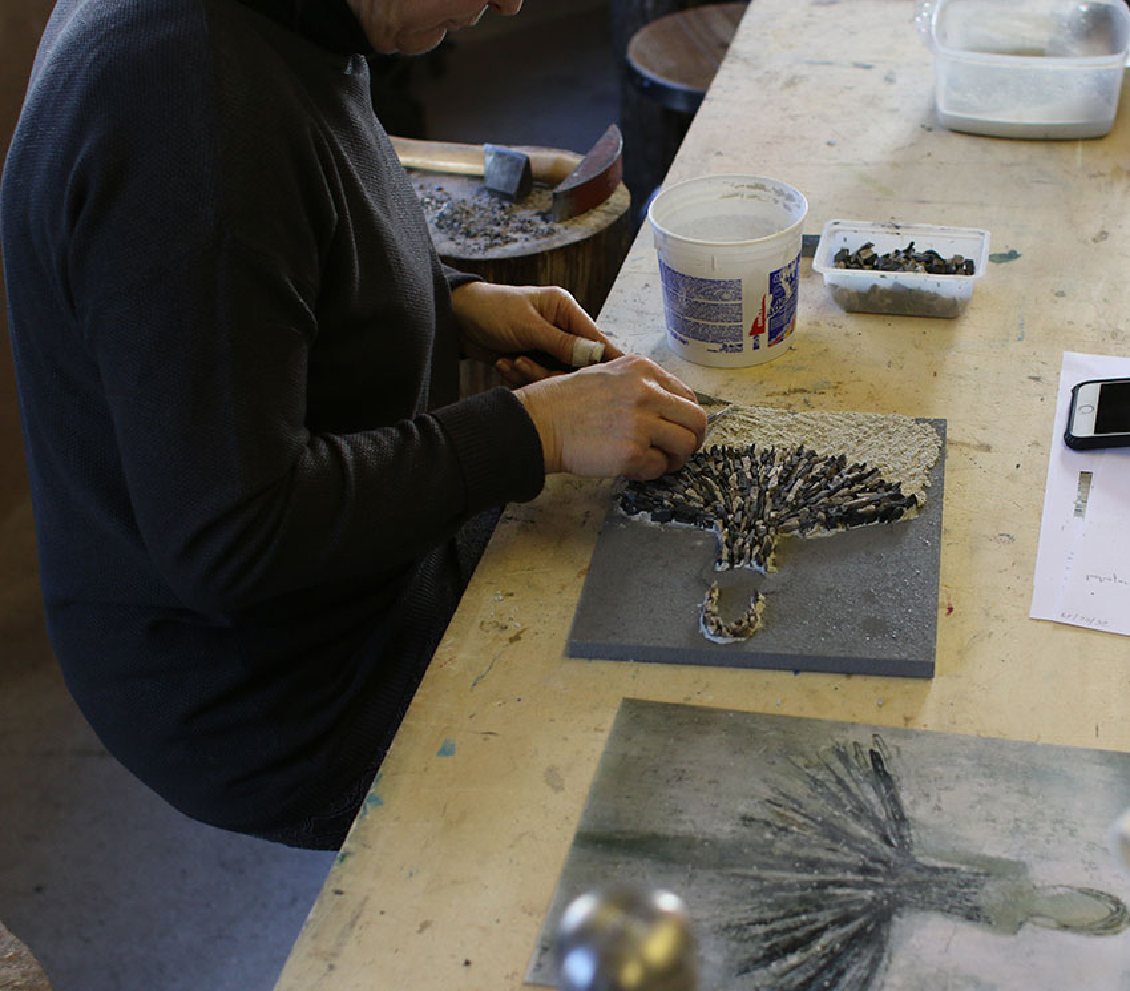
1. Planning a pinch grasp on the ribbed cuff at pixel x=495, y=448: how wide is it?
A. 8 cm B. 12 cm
A.
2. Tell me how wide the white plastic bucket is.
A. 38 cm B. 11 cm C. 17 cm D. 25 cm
B.
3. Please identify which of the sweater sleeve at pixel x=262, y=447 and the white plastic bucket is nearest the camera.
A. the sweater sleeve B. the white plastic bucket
A.
